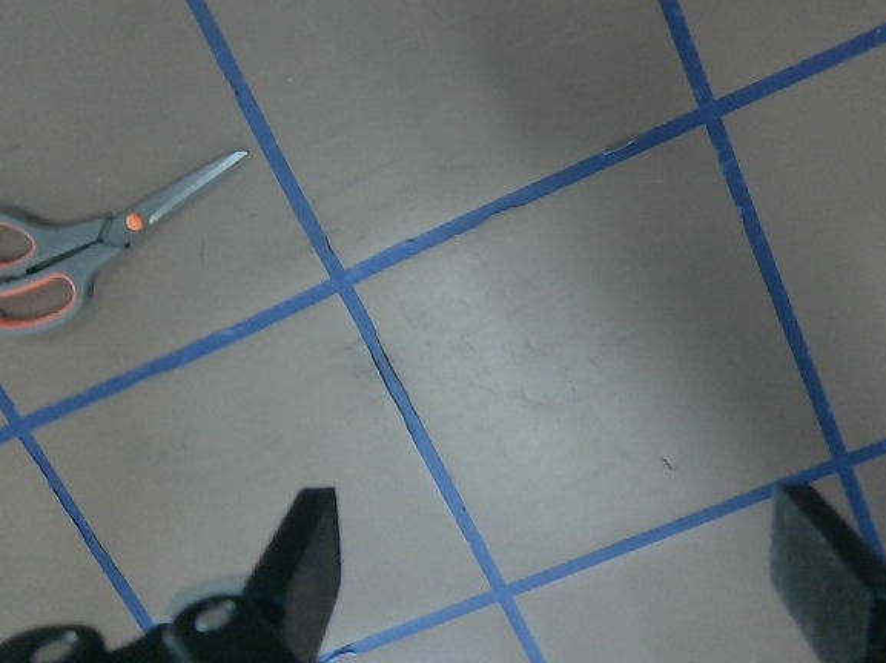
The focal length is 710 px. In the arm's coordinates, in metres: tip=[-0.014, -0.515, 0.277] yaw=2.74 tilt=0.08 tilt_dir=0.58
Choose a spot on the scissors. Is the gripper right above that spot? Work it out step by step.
Scissors: at (49, 272)
Spot straight below the gripper: (536, 313)
Gap right in the image ≈ -0.296 m
Gap up in the image ≈ 0.026 m
Image right, in the arm's axes = (cos(yaw), sin(yaw)) = (cos(2.74), sin(2.74)) = (-0.920, 0.391)
Image up, in the arm's axes = (-sin(yaw), cos(yaw)) = (-0.391, -0.920)
Move = gap right × image right + gap up × image up = -0.296 × (-0.920, 0.391) + 0.026 × (-0.391, -0.920) = (0.262, -0.140) m
Target = tip + move = (-0.014, -0.515) + (0.262, -0.140) = (0.248, -0.655) m
Length of the move = √(0.262² + (-0.140)²) = 0.297 m
Lined up (within 0.02 m)? 0.297 ≥ 0.02, so no
